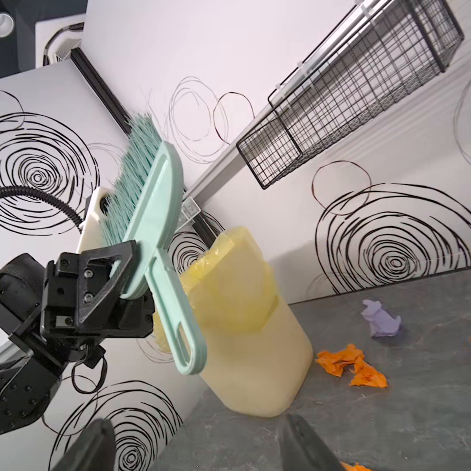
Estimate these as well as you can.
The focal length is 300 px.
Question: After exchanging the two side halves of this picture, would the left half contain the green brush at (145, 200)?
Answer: no

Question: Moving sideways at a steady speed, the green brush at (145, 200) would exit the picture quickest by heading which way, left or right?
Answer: left

